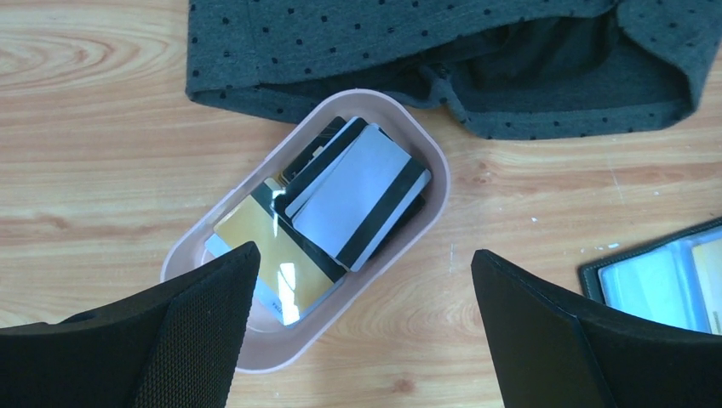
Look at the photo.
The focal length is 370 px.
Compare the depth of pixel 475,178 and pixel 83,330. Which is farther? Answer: Pixel 475,178.
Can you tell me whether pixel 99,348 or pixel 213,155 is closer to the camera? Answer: Pixel 99,348.
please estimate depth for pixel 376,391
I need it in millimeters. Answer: 278 mm.
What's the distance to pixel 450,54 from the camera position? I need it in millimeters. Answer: 241 mm.
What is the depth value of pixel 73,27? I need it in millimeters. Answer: 244 mm.
